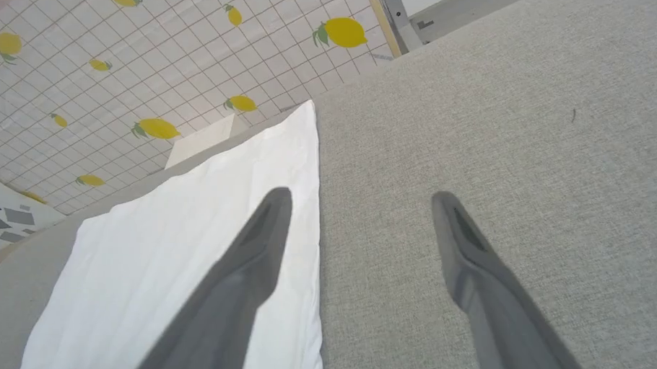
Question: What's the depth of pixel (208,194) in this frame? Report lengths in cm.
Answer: The photo places pixel (208,194) at a depth of 36.9 cm.

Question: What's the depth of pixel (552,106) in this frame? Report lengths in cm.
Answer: The photo places pixel (552,106) at a depth of 23.4 cm.

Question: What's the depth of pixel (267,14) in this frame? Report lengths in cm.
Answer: The photo places pixel (267,14) at a depth of 75.6 cm.

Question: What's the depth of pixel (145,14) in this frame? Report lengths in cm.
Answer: The photo places pixel (145,14) at a depth of 75.5 cm.

